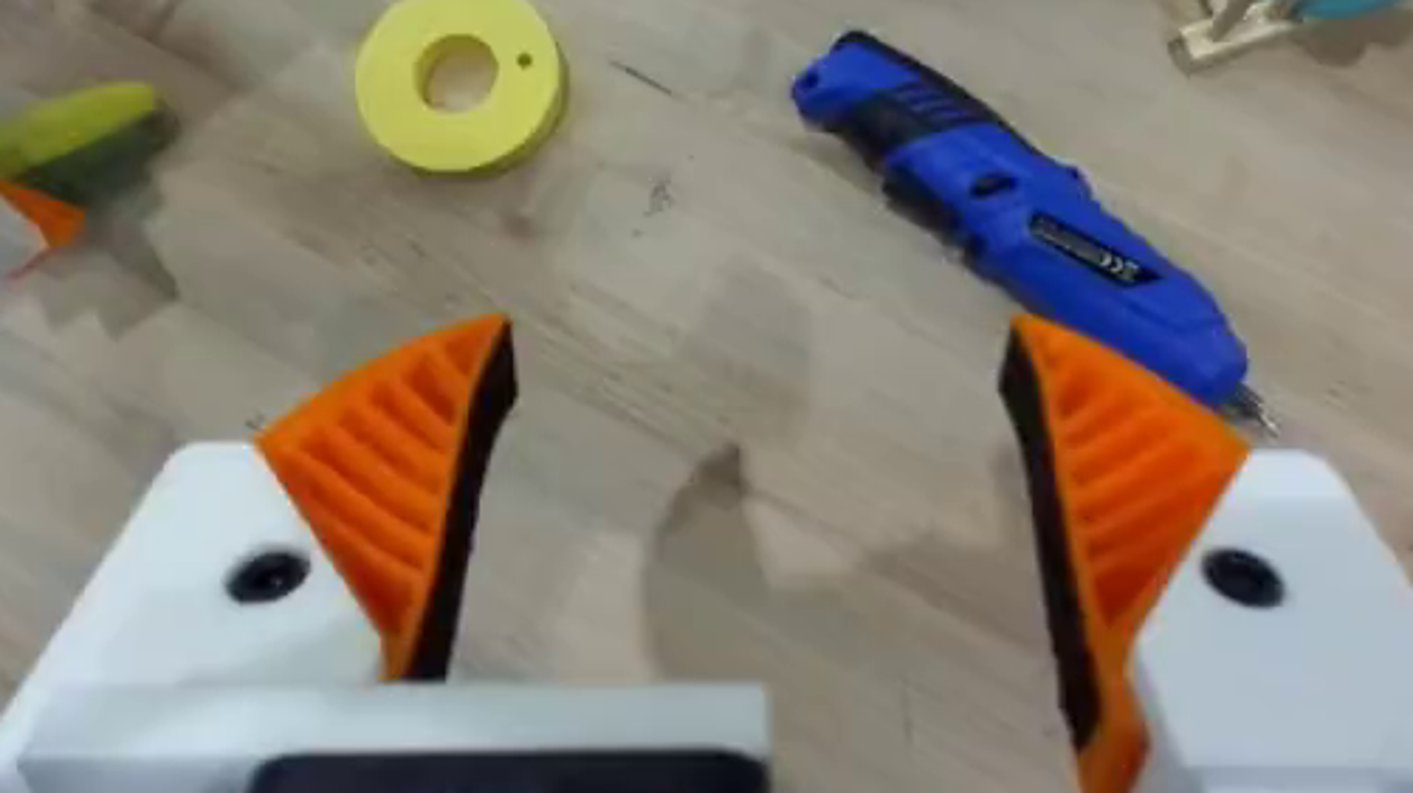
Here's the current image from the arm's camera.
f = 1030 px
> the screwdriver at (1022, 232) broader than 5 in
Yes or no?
No
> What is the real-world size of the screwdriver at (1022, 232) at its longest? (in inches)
8.0 in
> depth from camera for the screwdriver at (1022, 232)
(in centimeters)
38.9 cm
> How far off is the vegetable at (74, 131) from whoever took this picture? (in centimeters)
43.2 cm
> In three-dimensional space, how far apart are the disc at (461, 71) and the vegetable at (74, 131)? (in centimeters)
16.0 cm
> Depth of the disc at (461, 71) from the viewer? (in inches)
18.0 in
